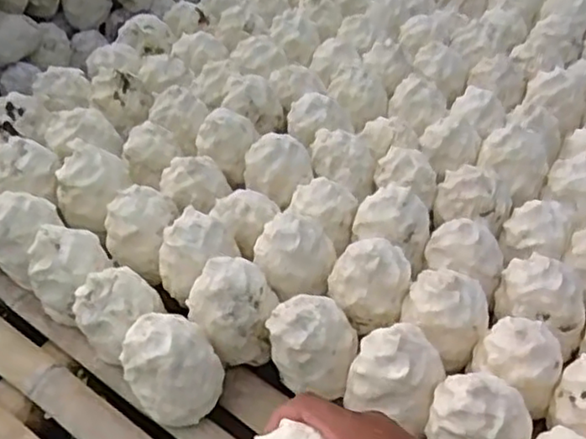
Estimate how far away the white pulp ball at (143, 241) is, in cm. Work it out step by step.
Endpoints: (150, 187), (129, 268)
True span ≈ 9.6 cm
Span in the image = √((150 − 129)² + (268 − 187)²) = 84 px
Focal length ≈ 650 px
Distance from the camera = focal length × true span ÷ span in the image = 650 × 9.6 ÷ 84 = 74.3 cm
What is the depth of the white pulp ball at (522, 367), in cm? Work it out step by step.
Endpoints: (477, 344), (550, 397)
True span ≈ 8.8 cm
Span in the image = √((550 − 477)² + (397 − 344)²) = 90 px
Distance from the camera = focal length × true span ÷ span in the image = 650 × 8.8 ÷ 90 = 63.6 cm
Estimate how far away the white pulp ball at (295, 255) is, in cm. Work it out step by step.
Endpoints: (287, 209), (287, 299)
True span ≈ 9.8 cm
Span in the image = 299 − 209 = 90 px
Distance from the camera = focal length × true span ÷ span in the image = 650 × 9.8 ÷ 90 = 70.8 cm
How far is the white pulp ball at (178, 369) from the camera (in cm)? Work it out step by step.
Endpoints: (171, 313), (171, 427)
True span ≈ 11.0 cm
Span in the image = 427 − 313 = 114 px
Distance from the camera = focal length × true span ÷ span in the image = 650 × 11.0 ÷ 114 = 62.7 cm
